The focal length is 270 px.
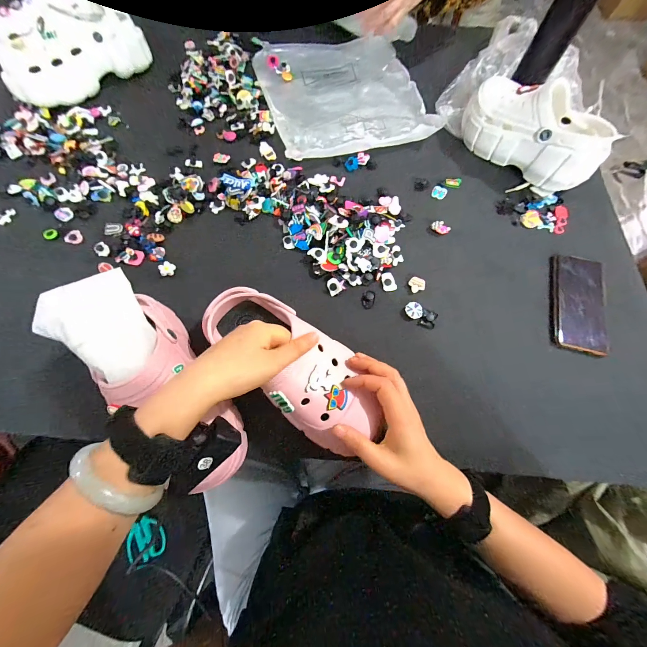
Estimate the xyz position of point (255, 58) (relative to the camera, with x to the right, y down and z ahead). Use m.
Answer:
(-0.153, -0.593, 0.615)

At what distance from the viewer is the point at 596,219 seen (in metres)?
0.45

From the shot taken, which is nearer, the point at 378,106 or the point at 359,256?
the point at 359,256

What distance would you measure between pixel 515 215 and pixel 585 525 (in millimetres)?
720

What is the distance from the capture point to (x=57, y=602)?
193 mm

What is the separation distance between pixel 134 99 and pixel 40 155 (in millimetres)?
215

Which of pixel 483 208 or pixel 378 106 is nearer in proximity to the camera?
pixel 483 208

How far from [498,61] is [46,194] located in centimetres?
91.7

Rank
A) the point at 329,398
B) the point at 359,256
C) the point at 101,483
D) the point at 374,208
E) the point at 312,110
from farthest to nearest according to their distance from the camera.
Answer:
the point at 312,110 → the point at 374,208 → the point at 359,256 → the point at 329,398 → the point at 101,483

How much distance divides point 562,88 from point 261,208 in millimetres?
511

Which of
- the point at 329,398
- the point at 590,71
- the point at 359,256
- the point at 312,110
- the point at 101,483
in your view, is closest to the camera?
the point at 101,483

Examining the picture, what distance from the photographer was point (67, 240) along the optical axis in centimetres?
45.6

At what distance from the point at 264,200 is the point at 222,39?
490 millimetres

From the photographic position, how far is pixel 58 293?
0.876 feet

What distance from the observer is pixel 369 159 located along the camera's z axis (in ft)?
1.71

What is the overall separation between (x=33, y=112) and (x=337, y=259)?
0.69 meters

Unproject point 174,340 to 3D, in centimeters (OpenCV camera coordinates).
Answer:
(-17.7, 2.0, 32.7)

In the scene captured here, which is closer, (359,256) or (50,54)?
(359,256)

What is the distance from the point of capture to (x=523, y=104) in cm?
44.4

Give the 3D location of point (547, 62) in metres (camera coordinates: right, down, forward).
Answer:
(0.426, -0.494, 0.522)

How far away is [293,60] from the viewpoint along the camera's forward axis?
0.62 m

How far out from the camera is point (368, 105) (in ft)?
1.85

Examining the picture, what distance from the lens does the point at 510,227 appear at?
19.09 inches
